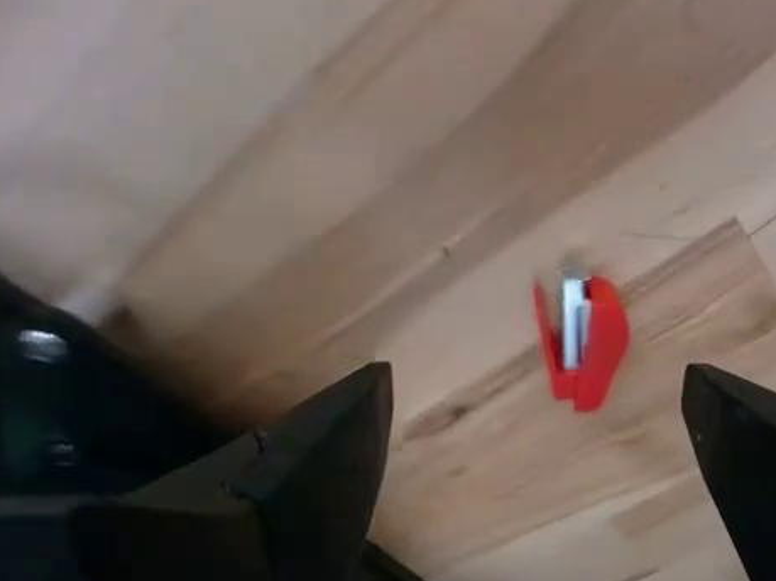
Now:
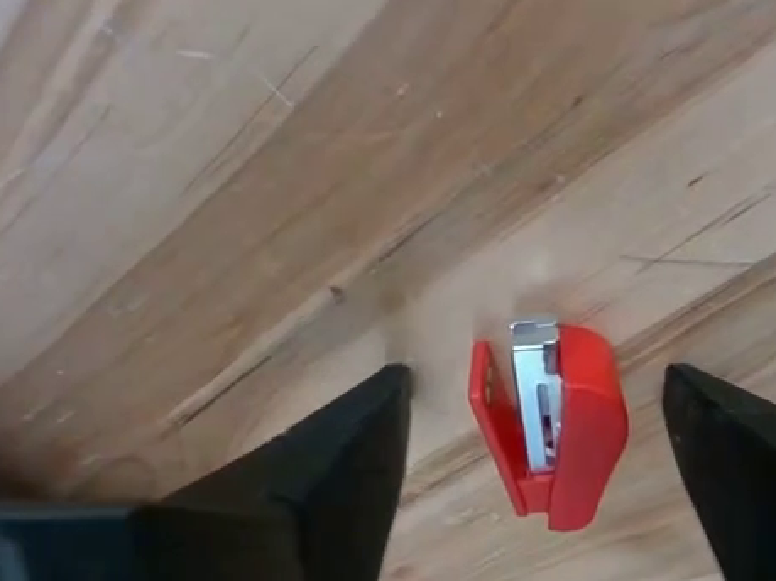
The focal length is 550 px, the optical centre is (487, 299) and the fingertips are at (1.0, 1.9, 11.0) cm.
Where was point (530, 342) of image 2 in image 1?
[574, 279]
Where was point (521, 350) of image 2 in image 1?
[569, 283]
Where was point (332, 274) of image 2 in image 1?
[447, 237]
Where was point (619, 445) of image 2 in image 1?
[621, 352]
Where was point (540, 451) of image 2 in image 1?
[573, 354]
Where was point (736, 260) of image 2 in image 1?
[687, 236]
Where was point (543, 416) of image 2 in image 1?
[578, 330]
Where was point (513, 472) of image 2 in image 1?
[555, 369]
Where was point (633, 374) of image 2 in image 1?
[630, 306]
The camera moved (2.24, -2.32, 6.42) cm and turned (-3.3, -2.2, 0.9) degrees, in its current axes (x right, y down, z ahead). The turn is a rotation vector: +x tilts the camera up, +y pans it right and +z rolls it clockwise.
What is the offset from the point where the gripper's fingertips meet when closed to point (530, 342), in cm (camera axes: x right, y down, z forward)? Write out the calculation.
Match in image 1: (574, 279)
Lens distortion: small
Without the rotation = (574, 279) rotated by (3.3, 2.2, -0.9) degrees = (596, 245)
Parallax in y = 245 - 342 = -97 px
Pixels from centre = 245 - 299 = -54 px
Depth = (focal length × move down - pixels from centre × move ahead) / parallax = (550 × (-2.32) - (-54) × 6.42) / (-97) = (-1276 - (-346.68)) / (-97) = -929.32 / (-97) = 9.6 cm
Right of the camera = (x - centre x) × depth / focal length = (530 - 487) × 9.6 / 550 = 0.8 cm
Down from the camera = (y - centre y) × depth / focal length = (342 - 299) × 9.6 / 550 = 0.8 cm
Offset = (right, down, depth) - fingertips = (0.8, 0.8, 9.6) - (1.0, 1.9, 11.0) = (-0.2, -1.1, -1.4) cm
Would the fingertips close on that exact spot? maybe
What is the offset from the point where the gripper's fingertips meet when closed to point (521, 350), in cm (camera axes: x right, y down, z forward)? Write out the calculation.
Match in image 1: (569, 283)
Lens distortion: small
Without the rotation = (569, 283) rotated by (3.3, 2.2, -0.9) degrees = (591, 250)
Parallax in y = 250 - 350 = -100 px
Pixels from centre = 250 - 299 = -49 px
Depth = (focal length × move down - pixels from centre × move ahead) / parallax = (550 × (-2.32) - (-49) × 6.42) / (-100) = (-1276 - (-314.58)) / (-100) = -961.42 / (-100) = 9.6 cm
Right of the camera = (x - centre x) × depth / focal length = (521 - 487) × 9.6 / 550 = 0.6 cm
Down from the camera = (y - centre y) × depth / focal length = (350 - 299) × 9.6 / 550 = 0.9 cm
Offset = (right, down, depth) - fingertips = (0.6, 0.9, 9.6) - (1.0, 1.9, 11.0) = (-0.4, -1.0, -1.4) cm
Would the fingertips close on that exact spot? maybe
